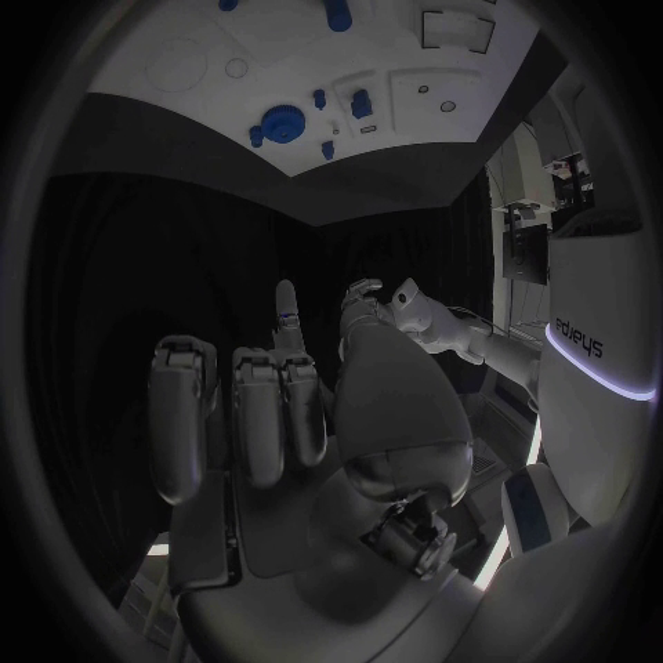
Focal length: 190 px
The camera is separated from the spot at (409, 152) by 28 centimetres.
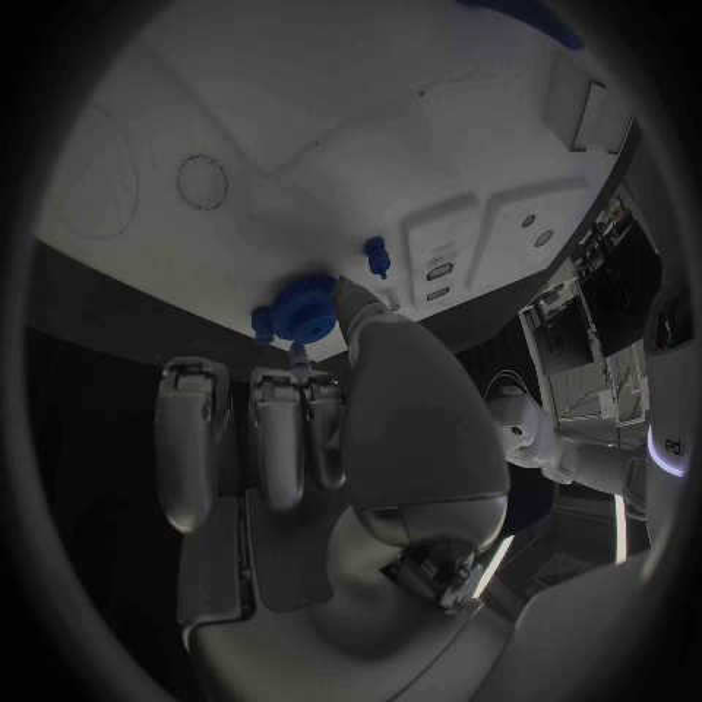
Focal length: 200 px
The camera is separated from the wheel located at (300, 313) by 14 centimetres.
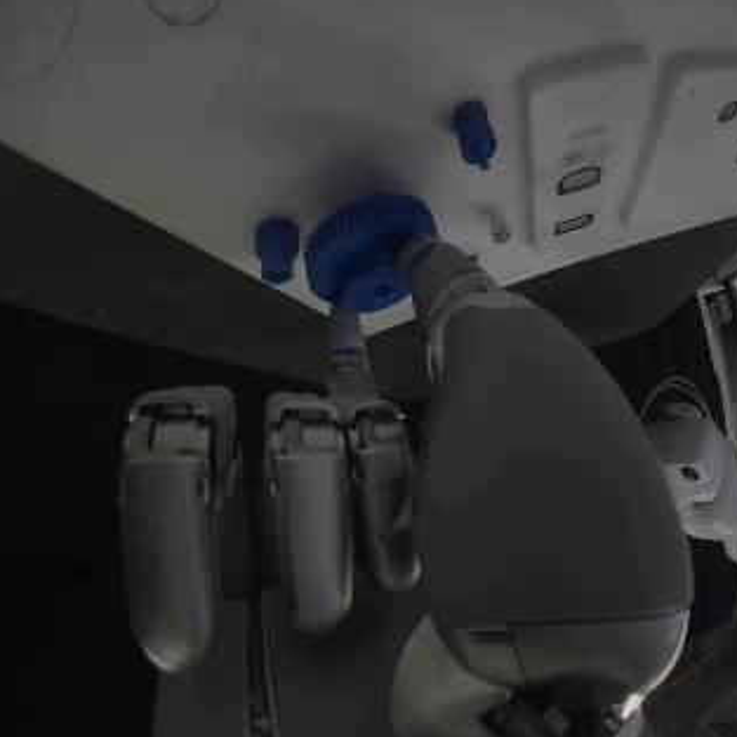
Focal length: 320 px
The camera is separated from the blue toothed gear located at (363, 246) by 14 centimetres.
